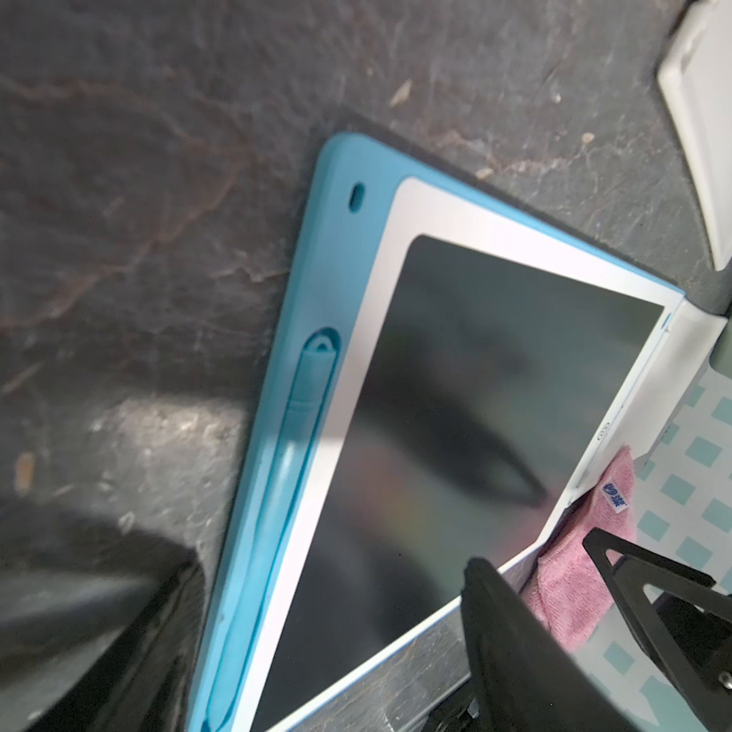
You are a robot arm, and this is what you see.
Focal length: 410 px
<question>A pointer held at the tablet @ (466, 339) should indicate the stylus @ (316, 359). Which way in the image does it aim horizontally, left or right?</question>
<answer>left</answer>
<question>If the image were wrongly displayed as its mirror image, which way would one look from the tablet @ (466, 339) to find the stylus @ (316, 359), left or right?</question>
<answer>right</answer>
